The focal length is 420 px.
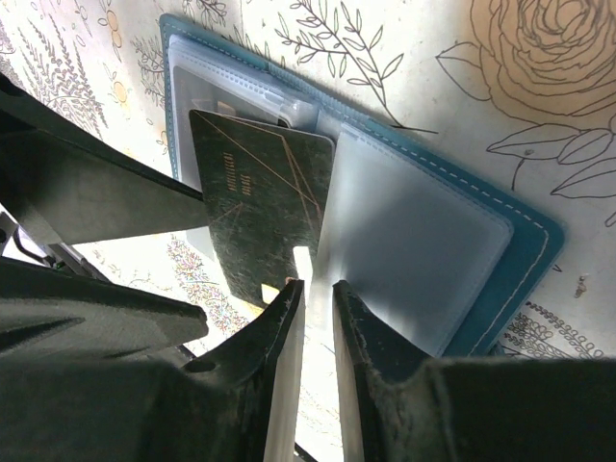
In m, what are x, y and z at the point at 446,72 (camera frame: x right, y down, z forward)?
(0.033, -0.037, 0.098)

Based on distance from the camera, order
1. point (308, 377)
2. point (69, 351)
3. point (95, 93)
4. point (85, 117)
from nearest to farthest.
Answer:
point (69, 351), point (308, 377), point (95, 93), point (85, 117)

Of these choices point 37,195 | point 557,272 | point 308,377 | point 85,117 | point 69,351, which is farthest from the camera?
point 85,117

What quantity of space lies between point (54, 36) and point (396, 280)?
260mm

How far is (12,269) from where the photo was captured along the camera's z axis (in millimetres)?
106

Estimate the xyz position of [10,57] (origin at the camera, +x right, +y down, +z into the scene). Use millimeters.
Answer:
(-239, -140, 341)

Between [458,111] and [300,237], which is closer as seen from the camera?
[458,111]

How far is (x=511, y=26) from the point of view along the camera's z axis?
3.31 inches

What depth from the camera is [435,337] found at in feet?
0.409

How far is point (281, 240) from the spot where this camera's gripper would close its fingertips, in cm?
2.2

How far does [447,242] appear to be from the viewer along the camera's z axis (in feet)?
0.360

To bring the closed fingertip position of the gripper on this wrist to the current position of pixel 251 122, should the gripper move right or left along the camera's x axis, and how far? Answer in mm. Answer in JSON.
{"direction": "left", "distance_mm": 21}

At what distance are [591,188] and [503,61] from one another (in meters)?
0.033

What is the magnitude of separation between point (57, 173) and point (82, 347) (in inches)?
2.38

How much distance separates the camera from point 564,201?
90 mm

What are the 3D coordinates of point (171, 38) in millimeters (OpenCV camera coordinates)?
(-50, -70, 154)

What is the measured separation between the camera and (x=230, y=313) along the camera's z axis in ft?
0.797

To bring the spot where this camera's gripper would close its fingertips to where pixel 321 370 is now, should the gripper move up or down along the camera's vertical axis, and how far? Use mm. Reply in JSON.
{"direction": "down", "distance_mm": 46}

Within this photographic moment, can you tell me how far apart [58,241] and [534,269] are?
168mm

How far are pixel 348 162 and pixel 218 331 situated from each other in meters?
0.182

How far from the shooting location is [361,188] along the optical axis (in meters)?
0.123

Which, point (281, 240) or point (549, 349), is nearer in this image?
point (549, 349)

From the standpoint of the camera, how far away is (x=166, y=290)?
0.307 m

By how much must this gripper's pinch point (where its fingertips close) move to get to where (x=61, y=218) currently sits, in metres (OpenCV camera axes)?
(-0.097, -0.025, 0.010)

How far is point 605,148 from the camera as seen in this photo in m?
0.081

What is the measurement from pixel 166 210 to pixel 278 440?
113mm

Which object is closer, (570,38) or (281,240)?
(570,38)
